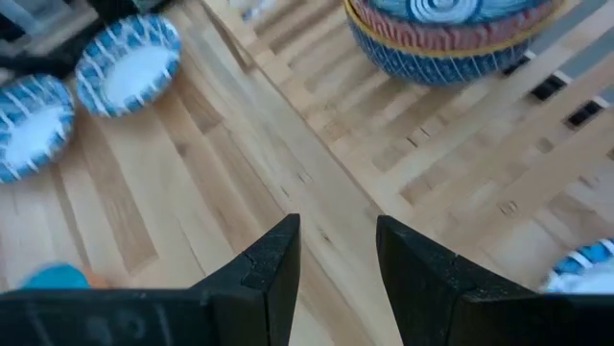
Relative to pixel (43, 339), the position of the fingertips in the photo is higher.
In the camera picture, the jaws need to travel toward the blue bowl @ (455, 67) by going up.
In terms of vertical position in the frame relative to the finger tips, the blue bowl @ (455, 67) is further up.
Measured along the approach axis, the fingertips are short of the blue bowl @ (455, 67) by 7 cm.
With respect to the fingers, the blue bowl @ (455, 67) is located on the right.
